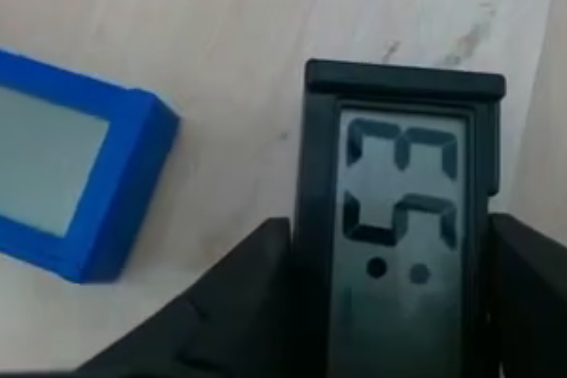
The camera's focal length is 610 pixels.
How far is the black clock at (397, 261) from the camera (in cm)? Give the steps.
Real size ≈ 2.8 cm
Edge pixels: (295, 257), (482, 265)
Apparent size = √((482 - 295)² + (265 - 257)²) = 187 px
Depth = focal length × real size / apparent size = 610 × 2.8 / 187 = 9.1 cm
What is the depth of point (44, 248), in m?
0.10
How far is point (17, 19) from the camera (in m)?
0.12
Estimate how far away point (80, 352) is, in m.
0.11
